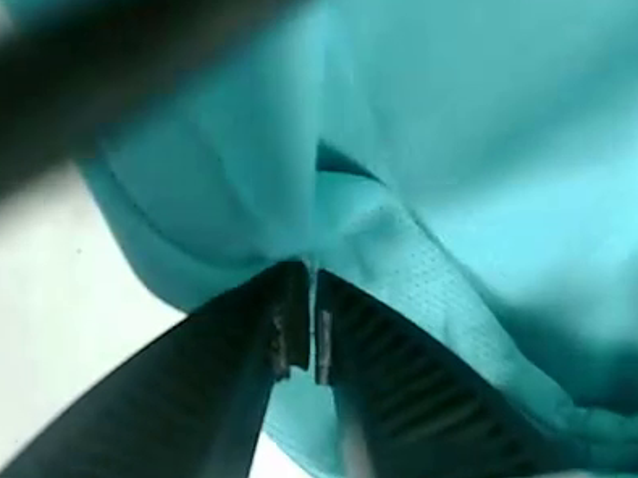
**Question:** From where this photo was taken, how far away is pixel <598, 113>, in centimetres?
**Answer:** 12.7

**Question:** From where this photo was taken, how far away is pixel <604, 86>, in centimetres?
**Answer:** 12.5

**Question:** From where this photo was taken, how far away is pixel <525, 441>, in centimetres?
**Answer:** 9.0

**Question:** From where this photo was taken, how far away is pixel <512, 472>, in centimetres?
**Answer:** 8.6

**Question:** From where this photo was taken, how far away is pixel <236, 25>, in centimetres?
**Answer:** 12.2

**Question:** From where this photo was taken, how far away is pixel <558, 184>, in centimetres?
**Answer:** 13.3

